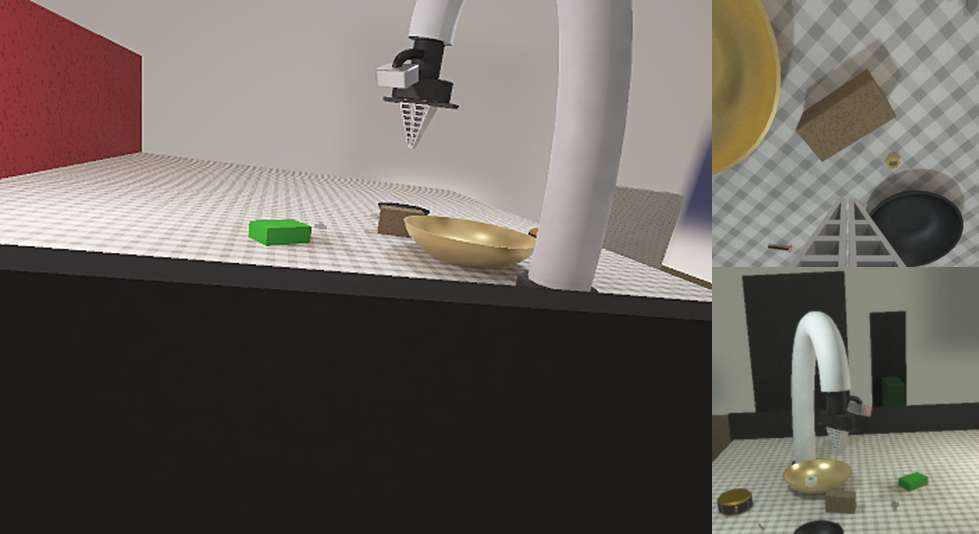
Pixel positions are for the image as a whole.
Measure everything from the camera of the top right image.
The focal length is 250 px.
Prompt: The gripper should point straight at the bowl at pixel <919, 225>. How far must it move in each in-plane direction, in mm? Just the number. Count right and down as positive.
Response: 83, 143

Prompt: Robot hand: nearer to the bolt or to the nut at pixel <893, 164>?
Response: nut

Prompt: Lateral shift needed to align the end effector with the box, in mm? Just the number. Use signs: + is right.
Response: -2

Prompt: how far in front of the tool tip is the box, along the approach
Give it in mm. Just the number.
Response: 99

Prompt: Relative to the claw's center line in the wrist camera, how far up or down is the box, in mm? Just the number. Count down as positive.
Response: -5

